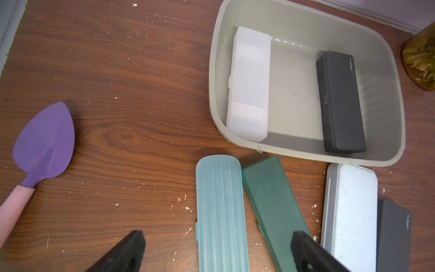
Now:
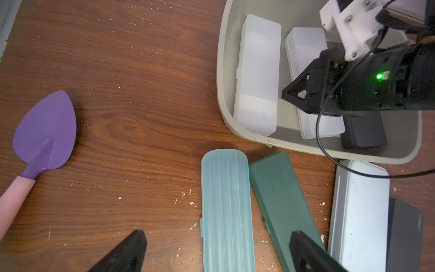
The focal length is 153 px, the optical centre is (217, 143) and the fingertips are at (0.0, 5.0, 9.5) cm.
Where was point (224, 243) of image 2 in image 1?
[218, 246]
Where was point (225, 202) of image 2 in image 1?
[219, 206]
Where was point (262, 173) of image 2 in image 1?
[255, 178]
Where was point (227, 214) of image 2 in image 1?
[221, 218]
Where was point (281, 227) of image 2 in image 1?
[274, 229]
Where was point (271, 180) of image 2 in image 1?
[264, 184]
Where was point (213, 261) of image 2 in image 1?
[208, 264]
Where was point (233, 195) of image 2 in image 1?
[226, 199]
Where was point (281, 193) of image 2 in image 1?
[273, 197]
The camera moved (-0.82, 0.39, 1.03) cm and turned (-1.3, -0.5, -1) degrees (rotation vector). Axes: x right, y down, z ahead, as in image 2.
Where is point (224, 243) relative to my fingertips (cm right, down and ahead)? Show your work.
Match in image 1: (218, 246)
Lens distortion: small
Corrected for the turn = (218, 246) rotated by (1.3, 0.5, 1) degrees = (218, 241)
Parallax in x = 218 - 224 = -6 px, too small to triangulate
Estimated depth: about 22.3 cm
Right of the camera: about 1.0 cm
Down from the camera: about 13.7 cm
Offset = (right, down, depth) - fingertips = (1.0, 13.7, 22.3) - (0.0, 5.0, 9.5) = (1.0, 8.7, 12.8) cm
Between the fingers? no
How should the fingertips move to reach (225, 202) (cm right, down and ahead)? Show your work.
Match in image 1: (219, 206)
Lens distortion: small
Corrected for the turn = (219, 206) rotated by (1.3, 0.5, 1) degrees = (219, 202)
Parallax in x = 219 - 225 = -6 px, too small to triangulate
Estimated depth: about 23.0 cm
Right of the camera: about 1.1 cm
Down from the camera: about 8.2 cm
Offset = (right, down, depth) - fingertips = (1.1, 8.2, 23.0) - (0.0, 5.0, 9.5) = (1.1, 3.2, 13.5) cm
Between the fingers? no
